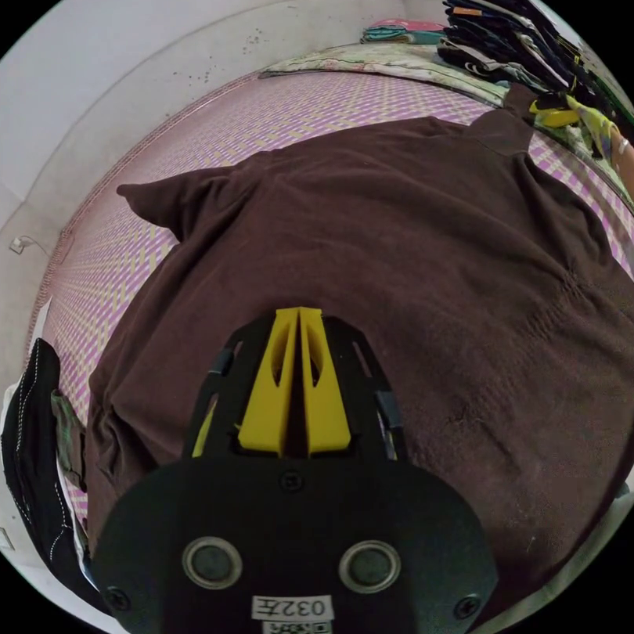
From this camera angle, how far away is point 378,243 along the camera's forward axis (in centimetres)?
16.9

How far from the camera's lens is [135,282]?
27.8cm

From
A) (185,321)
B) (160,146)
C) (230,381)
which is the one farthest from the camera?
(160,146)

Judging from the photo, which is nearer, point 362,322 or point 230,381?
point 230,381

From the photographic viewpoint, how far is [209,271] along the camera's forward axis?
20.6 cm

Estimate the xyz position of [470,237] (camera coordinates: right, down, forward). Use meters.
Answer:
(0.128, -0.064, 0.150)

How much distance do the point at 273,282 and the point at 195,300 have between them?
0.288ft

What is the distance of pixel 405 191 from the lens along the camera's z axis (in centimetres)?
18.1

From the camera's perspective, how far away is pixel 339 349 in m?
0.094

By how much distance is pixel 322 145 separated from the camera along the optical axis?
0.253 m

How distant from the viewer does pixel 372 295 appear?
153 millimetres

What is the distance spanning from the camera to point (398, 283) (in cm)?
15.2

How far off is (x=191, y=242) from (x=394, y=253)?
21.9 centimetres

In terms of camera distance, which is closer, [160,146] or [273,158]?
[273,158]

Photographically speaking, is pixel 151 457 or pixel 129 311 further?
pixel 129 311

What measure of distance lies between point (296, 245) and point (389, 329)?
10.7cm

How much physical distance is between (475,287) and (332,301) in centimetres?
10.8

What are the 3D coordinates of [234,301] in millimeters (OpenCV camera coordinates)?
(-71, -13, 182)

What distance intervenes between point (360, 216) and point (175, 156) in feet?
2.529

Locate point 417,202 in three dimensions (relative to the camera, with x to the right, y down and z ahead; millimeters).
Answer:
(93, -104, 174)

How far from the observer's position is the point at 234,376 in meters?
0.078

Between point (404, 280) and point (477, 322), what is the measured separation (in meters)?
0.060

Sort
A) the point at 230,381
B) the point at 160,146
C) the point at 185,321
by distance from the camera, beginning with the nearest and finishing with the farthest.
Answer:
the point at 230,381, the point at 185,321, the point at 160,146
